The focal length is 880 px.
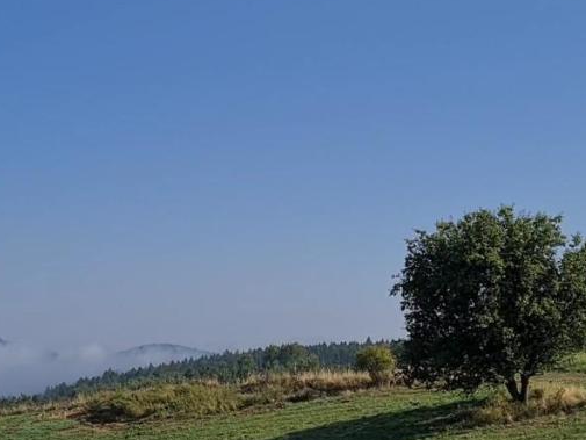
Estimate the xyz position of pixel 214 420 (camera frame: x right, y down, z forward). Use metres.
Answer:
(-4.22, 10.69, 46.43)

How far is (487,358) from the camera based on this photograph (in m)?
35.0

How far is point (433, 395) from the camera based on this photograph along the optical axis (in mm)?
44684

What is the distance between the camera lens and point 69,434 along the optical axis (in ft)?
155

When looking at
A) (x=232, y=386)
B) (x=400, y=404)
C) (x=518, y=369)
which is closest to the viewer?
(x=518, y=369)

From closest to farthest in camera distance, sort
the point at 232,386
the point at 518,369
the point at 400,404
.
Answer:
the point at 518,369 < the point at 400,404 < the point at 232,386

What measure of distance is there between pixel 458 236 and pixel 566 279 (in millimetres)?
4486

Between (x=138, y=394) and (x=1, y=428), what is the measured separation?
8.60m

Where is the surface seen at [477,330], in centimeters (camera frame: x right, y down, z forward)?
(712, 431, 3480)

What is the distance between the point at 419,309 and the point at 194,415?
1760cm

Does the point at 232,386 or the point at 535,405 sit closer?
the point at 535,405

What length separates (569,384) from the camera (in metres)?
39.7

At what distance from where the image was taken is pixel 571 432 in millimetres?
31312

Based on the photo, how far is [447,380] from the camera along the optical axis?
119ft

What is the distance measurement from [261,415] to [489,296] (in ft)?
53.2

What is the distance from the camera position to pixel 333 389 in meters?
51.5

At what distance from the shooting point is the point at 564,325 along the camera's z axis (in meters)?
35.0

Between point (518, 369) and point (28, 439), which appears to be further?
point (28, 439)

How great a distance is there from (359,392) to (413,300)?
14.4 metres

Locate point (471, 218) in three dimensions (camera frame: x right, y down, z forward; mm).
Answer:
(7266, -21, 36865)

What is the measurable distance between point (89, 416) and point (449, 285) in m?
27.9

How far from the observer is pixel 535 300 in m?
35.1

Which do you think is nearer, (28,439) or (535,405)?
(535,405)
